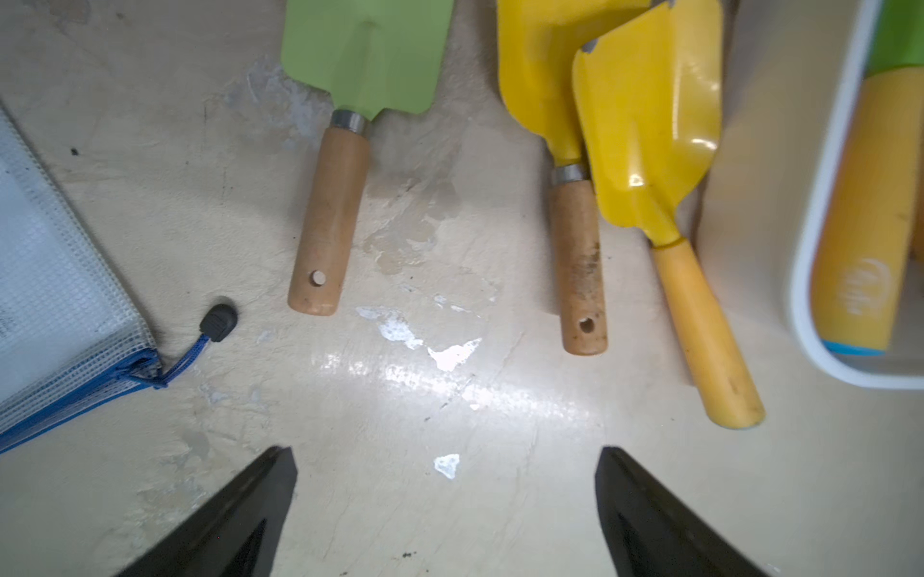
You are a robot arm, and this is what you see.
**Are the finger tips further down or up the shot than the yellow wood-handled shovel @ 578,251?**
down

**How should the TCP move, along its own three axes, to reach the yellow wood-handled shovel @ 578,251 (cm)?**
right 6.2 cm; up 3.1 cm; forward 7.9 cm

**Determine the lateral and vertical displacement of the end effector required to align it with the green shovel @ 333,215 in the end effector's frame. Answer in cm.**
left 4.9 cm; up 4.8 cm

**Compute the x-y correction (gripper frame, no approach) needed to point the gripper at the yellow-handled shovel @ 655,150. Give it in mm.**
right 106 mm; up 69 mm

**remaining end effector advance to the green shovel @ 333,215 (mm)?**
74 mm

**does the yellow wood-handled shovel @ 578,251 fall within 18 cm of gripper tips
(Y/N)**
Y

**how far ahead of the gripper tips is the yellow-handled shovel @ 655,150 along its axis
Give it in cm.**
11.1 cm

